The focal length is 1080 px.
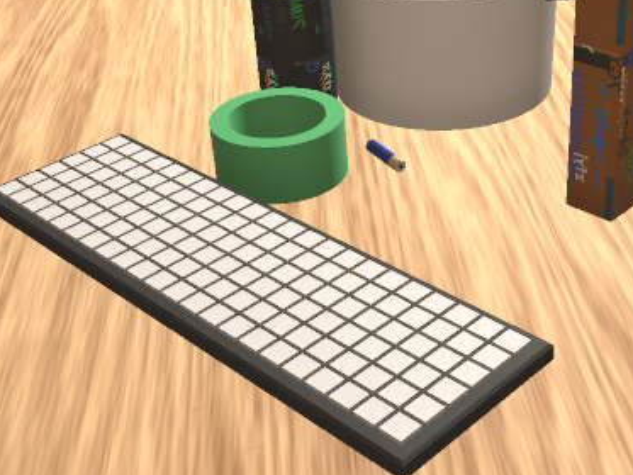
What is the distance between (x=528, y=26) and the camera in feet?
2.820

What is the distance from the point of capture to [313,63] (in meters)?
0.883

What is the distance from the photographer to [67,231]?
2.496ft

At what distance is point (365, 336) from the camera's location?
0.634 metres

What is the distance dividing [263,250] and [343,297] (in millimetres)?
81

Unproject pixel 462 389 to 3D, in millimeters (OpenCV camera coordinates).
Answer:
(80, 83, 586)

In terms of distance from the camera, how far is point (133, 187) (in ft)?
2.651

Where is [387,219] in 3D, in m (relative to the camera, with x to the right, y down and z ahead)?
(0.051, -0.013, 0.774)

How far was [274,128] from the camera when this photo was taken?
870 millimetres

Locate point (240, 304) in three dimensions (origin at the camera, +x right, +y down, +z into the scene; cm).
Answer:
(-4.7, 4.1, 67.0)

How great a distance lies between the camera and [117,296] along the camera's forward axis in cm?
71.9

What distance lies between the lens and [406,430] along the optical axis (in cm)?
56.3

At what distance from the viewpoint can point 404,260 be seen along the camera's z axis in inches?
28.66

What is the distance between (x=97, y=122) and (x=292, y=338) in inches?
15.43
